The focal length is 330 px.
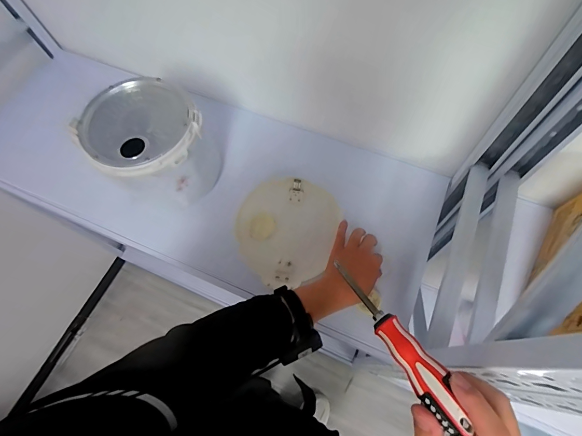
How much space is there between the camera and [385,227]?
70.0 cm

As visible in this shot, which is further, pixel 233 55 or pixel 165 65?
pixel 233 55

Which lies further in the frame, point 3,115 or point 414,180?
point 3,115

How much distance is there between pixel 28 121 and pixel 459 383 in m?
1.254

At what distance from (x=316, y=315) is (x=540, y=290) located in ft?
1.006

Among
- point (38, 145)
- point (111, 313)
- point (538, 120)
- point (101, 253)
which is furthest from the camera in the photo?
point (111, 313)

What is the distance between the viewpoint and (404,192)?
710 millimetres

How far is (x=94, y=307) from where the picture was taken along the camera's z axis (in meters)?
1.756

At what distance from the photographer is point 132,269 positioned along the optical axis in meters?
1.851

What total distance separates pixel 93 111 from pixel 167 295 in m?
1.508

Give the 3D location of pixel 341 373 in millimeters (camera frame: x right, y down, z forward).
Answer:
(222, 677, 1457)

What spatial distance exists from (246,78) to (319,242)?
3.715 ft

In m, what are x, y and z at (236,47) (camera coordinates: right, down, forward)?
(-0.227, -0.717, 1.380)

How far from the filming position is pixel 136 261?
5.820 feet

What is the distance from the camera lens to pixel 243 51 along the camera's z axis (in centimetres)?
141.0

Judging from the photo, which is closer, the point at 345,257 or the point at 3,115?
the point at 345,257

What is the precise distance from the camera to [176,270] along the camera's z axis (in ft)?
6.134

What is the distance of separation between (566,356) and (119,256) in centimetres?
183.0

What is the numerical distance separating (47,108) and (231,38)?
70.8cm

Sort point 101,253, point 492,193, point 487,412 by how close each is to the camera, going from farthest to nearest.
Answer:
point 101,253 > point 492,193 > point 487,412

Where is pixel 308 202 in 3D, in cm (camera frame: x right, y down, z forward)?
(3.7, -3.2, 67.1)

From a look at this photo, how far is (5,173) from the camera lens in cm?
107.7

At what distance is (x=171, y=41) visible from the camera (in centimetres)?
121.2
